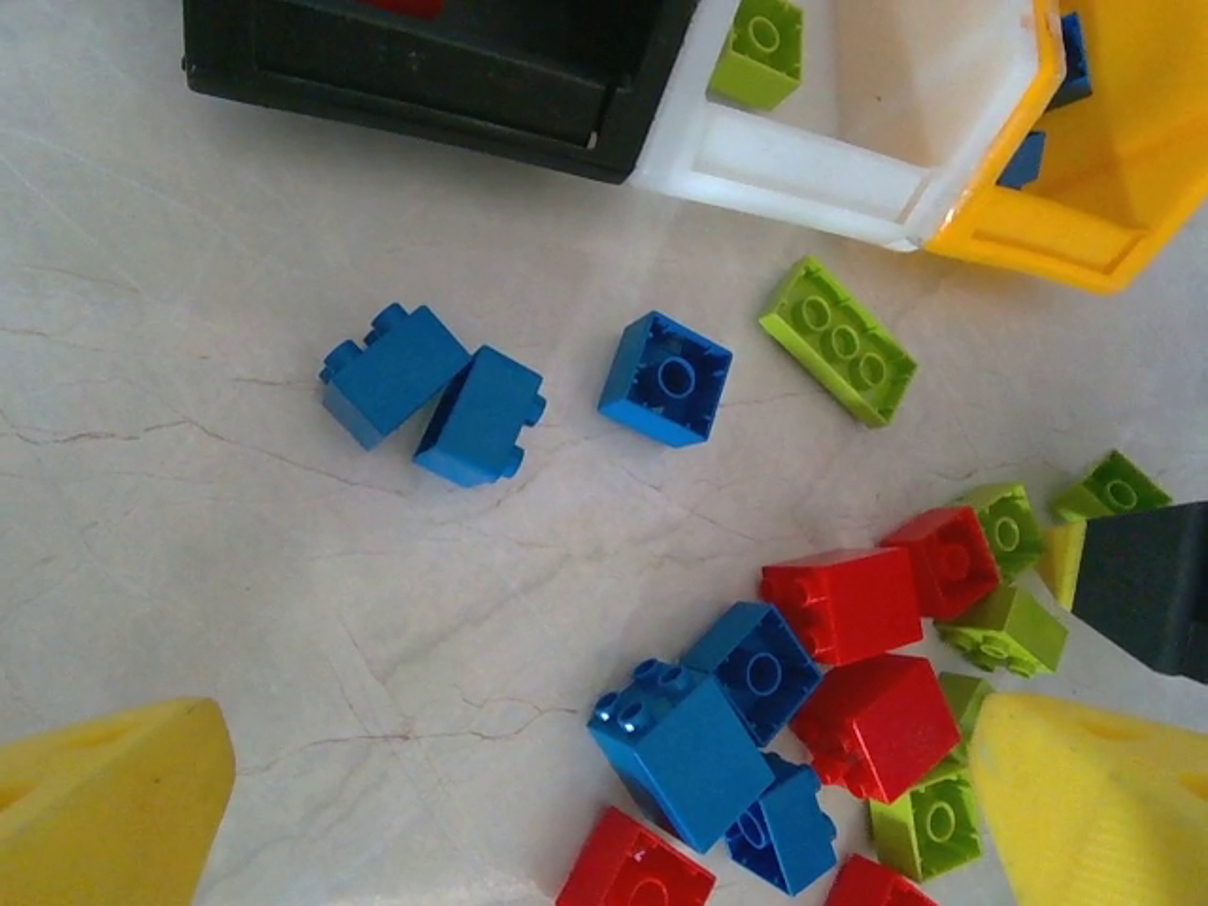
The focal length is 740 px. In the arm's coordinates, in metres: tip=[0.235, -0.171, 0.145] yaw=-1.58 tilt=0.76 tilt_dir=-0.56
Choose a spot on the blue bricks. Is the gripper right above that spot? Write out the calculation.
Blue bricks: at (689, 757)
Where the gripper would land: (390, 656)
Offset right in the image ~ 0.076 m
Offset up in the image ~ -0.028 m
Image right, in the arm's axes = (cos(yaw), sin(yaw)) = (cos(-1.58), sin(-1.58)) = (-0.009, -1.000)
Image up, in the arm's axes = (-sin(yaw), cos(yaw)) = (1.000, -0.009)
Move = offset right * image right + offset up * image up = 0.076 * (-0.009, -1.000) + (-0.028) * (1.000, -0.009) = (-0.029, -0.076) m
Goal = tip + move = (0.235, -0.171) + (-0.029, -0.076) = (0.206, -0.247) m
Length of the move = sqrt((-0.029)**2 + (-0.076)**2) = 0.081 m
Lined up (within 0.02 m)? 0.081 >= 0.02, so no
